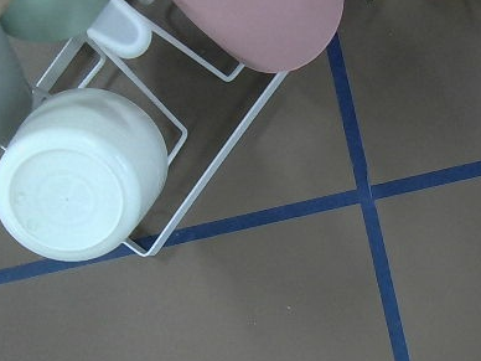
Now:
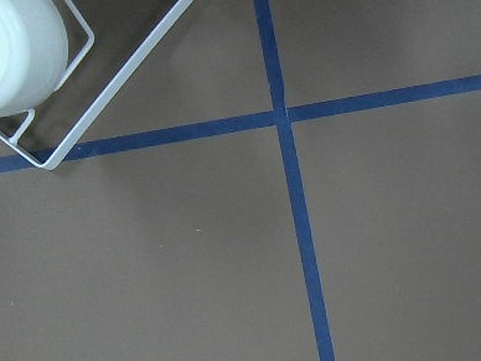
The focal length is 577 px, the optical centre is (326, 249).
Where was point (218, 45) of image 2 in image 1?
[302, 129]
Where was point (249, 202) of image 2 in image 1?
[337, 279]
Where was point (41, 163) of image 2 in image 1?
[145, 252]
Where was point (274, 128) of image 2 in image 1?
[358, 206]
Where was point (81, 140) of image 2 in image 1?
[178, 227]
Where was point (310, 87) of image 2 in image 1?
[392, 164]
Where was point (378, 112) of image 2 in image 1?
[461, 185]
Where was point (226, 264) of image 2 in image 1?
[316, 339]
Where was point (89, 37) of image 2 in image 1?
[183, 132]
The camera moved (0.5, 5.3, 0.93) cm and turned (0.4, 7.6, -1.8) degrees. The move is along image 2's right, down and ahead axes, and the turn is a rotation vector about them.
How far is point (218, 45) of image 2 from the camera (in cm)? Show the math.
In image 1: (302, 129)
Lens distortion: small
Corrected for the turn = (302, 129) rotated by (-0.4, -7.6, 1.8) degrees = (228, 130)
Parallax in y = 130 − 45 = 85 px
Pixels from centre = 130 − 249 = -119 px
Depth = (focal length × move down − pixels from centre × move ahead) / parallax = (577 × 5.3 − (-119) × 0.93) / 85 = (3058.1 − (-110.67)) / 85 = 3168.77 / 85 = 37.3 cm
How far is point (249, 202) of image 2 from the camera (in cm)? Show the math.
In image 1: (337, 279)
Lens distortion: small
Corrected for the turn = (337, 279) rotated by (-0.4, -7.6, 1.8) degrees = (259, 282)
Parallax in y = 282 − 202 = 80 px
Pixels from centre = 282 − 249 = 33 px
Depth = (focal length × move down − pixels from centre × move ahead) / parallax = (577 × 5.3 − 33 × 0.93) / 80 = (3058.1 − 30.69) / 80 = 3027.41 / 80 = 37.8 cm
